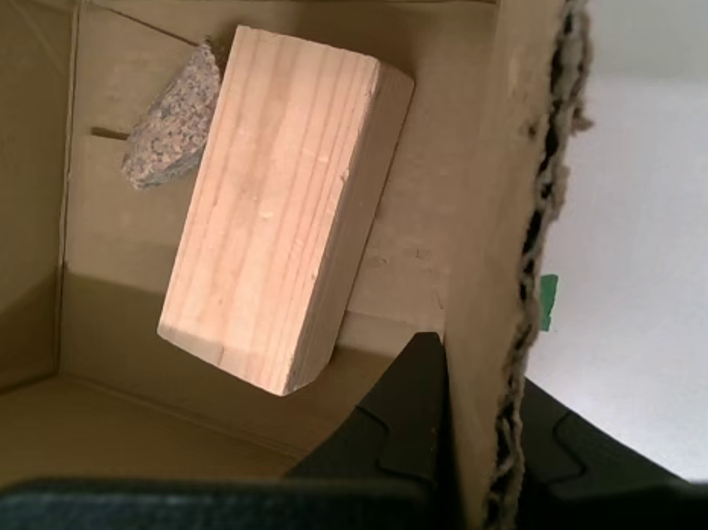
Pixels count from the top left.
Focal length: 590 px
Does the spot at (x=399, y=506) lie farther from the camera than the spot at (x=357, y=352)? No.
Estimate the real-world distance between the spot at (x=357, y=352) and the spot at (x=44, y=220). 0.174 m.
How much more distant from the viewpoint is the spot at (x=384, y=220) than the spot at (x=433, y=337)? 0.134 m.
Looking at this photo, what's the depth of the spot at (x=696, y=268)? 0.201 m.
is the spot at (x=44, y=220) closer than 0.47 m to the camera Yes.
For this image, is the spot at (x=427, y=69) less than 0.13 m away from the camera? No.
